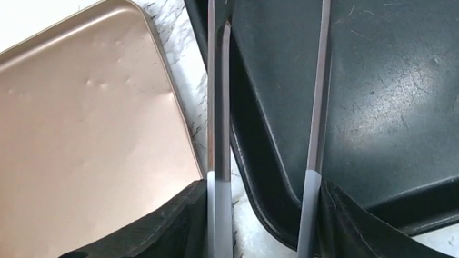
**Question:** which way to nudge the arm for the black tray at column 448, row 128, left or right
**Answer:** right

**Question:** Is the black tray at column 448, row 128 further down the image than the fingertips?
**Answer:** no

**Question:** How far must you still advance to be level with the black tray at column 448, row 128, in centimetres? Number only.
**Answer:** 3.9

